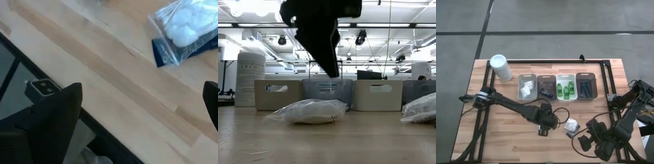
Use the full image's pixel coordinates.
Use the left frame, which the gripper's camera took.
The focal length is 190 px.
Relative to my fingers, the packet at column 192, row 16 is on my right.
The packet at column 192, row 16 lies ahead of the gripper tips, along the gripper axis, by 6 in.
